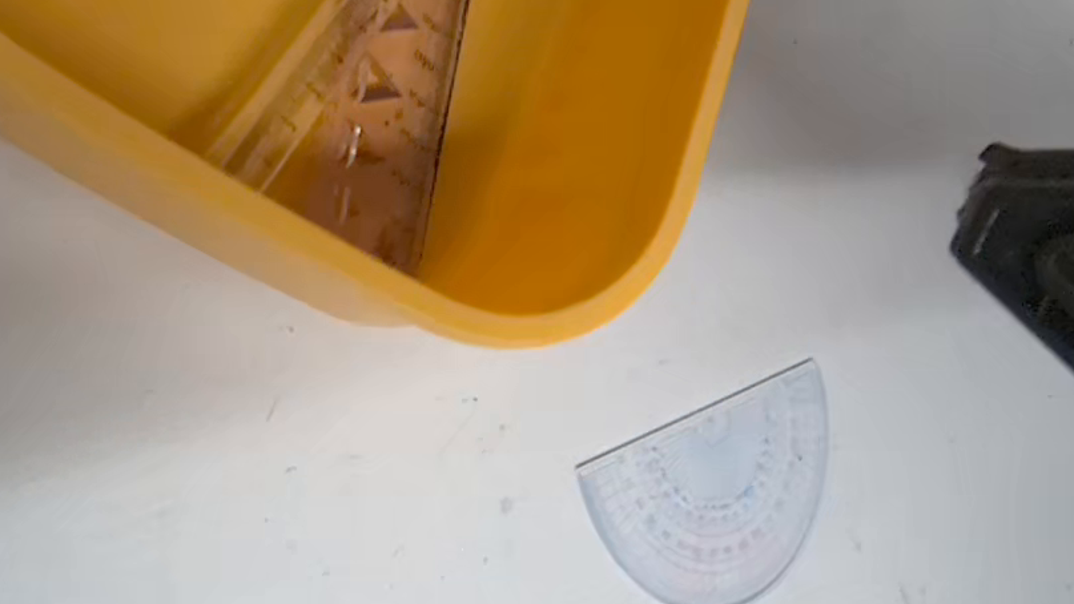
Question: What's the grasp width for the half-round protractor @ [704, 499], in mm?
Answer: 58 mm.

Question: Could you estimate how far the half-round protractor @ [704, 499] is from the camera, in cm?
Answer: 26.9 cm.

